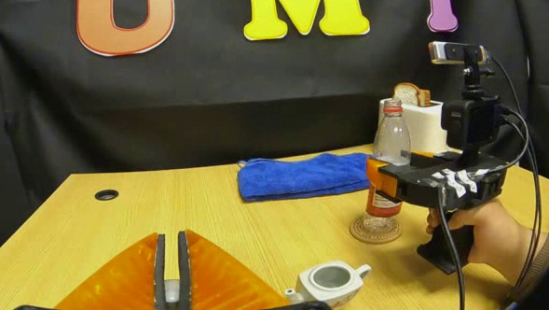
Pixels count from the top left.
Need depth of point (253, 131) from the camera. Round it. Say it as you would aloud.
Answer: seventy-three centimetres
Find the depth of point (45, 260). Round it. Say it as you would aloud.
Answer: thirty centimetres
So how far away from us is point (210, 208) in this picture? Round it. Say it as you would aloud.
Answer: fifty-three centimetres
